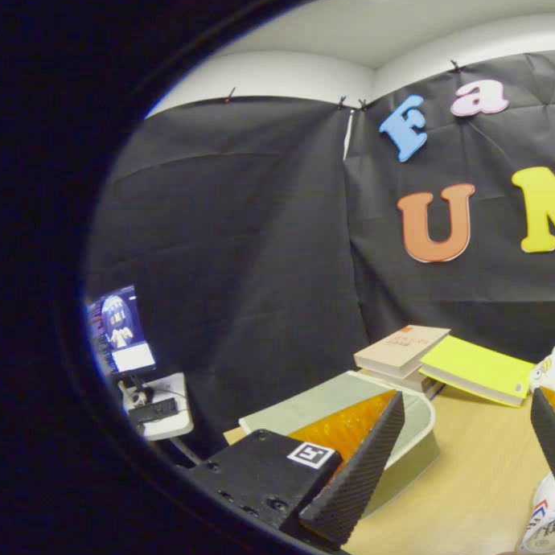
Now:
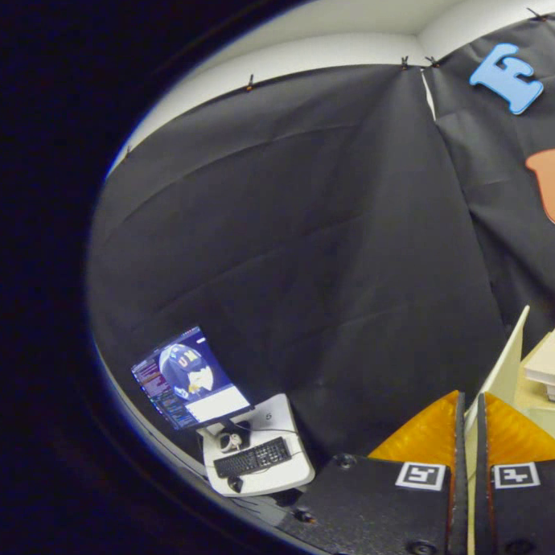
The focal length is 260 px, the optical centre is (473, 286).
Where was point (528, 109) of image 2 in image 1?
[410, 158]
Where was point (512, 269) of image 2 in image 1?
[376, 292]
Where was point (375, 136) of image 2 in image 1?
[294, 168]
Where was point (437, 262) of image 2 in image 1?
[315, 279]
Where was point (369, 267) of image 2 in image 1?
[263, 274]
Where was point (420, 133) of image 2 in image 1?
[328, 170]
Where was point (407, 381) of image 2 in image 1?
[281, 379]
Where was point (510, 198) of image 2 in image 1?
[381, 232]
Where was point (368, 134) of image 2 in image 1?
[289, 166]
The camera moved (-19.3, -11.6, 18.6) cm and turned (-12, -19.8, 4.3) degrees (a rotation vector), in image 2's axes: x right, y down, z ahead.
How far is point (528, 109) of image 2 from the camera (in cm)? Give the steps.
Same point in image 1: (410, 158)
Lens distortion: too large to triangulate
Depth ≈ 70.0 cm
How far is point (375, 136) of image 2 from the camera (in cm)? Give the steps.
Same point in image 1: (294, 168)
Lens distortion: too large to triangulate
Depth ≈ 75.4 cm
